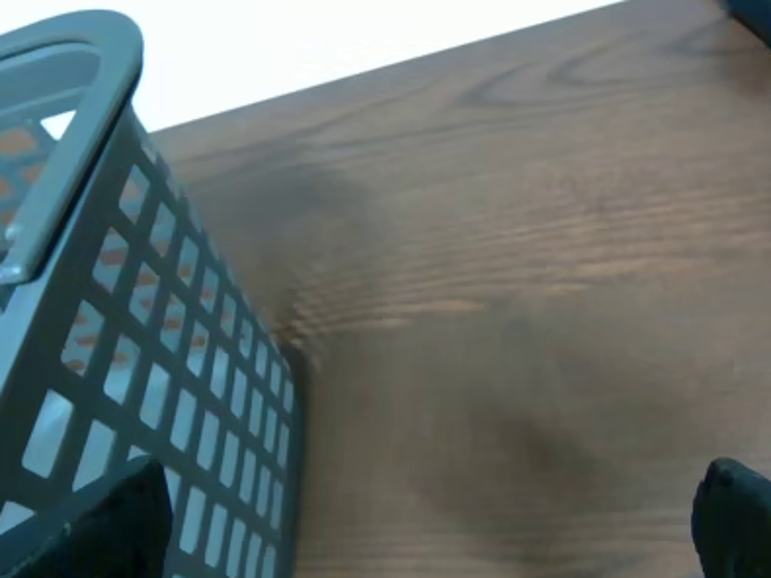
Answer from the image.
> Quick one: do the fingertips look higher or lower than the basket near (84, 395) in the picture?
lower
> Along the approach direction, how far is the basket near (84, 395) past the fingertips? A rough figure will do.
4 inches
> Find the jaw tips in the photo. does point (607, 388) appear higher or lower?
higher
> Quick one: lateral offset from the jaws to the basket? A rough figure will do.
5 inches to the left
